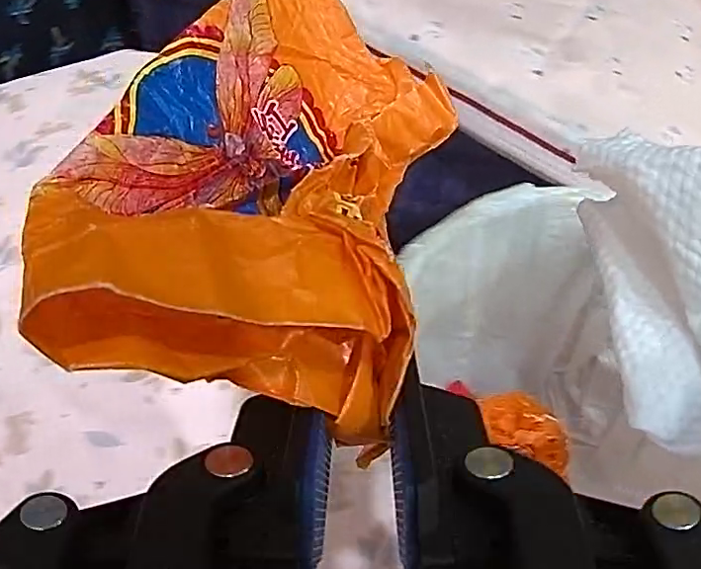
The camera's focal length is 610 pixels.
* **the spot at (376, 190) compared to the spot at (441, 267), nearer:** the spot at (376, 190)
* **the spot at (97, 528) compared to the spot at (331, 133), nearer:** the spot at (97, 528)
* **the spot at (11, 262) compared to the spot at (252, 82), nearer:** the spot at (252, 82)
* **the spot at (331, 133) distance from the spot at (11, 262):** 269 millimetres
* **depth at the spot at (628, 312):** 160 millimetres
